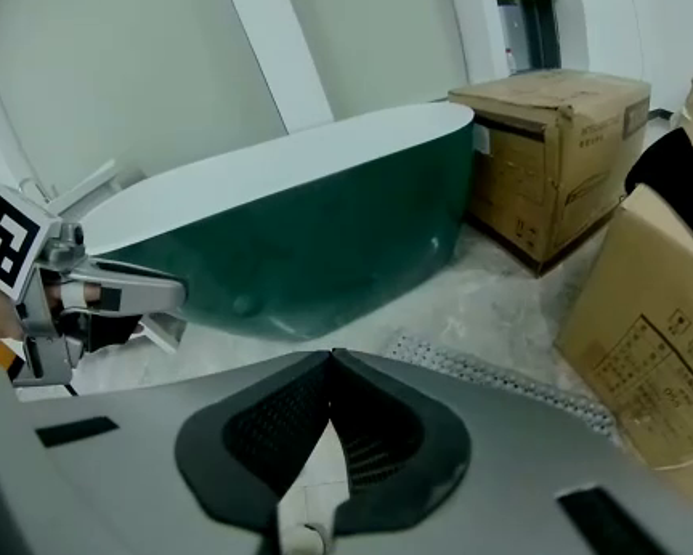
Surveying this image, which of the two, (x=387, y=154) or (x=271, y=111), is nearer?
(x=387, y=154)

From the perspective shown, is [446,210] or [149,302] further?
[446,210]

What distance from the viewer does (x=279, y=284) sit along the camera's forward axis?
1.900 feet

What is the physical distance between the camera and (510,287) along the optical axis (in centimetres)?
72.4

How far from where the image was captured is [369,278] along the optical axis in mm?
697

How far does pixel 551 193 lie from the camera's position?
494 millimetres

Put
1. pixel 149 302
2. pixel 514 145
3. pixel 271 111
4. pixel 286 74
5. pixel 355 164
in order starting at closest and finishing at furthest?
pixel 149 302 < pixel 355 164 < pixel 514 145 < pixel 286 74 < pixel 271 111

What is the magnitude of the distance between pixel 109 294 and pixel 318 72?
1102mm

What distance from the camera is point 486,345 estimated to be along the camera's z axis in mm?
641

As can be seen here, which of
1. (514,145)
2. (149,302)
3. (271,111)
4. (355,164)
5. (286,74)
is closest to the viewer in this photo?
(149,302)

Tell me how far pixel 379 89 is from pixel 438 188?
72.3 centimetres

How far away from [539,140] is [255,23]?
3.323ft

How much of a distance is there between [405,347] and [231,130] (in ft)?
3.696

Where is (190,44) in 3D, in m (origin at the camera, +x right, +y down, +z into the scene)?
(-0.655, -0.942, 0.604)

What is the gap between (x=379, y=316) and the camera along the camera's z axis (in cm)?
82.0

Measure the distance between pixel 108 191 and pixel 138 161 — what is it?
250 millimetres

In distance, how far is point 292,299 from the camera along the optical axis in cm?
63.7

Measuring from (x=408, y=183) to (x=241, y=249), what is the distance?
1.265 feet

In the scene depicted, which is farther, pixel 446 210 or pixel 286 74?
pixel 286 74

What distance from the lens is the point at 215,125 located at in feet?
2.861

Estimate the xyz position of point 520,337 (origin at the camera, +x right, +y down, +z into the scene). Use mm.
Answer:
(486, 184, 616)

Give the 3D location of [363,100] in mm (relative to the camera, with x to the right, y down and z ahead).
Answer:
(87, -796, 918)

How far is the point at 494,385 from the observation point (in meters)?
0.560
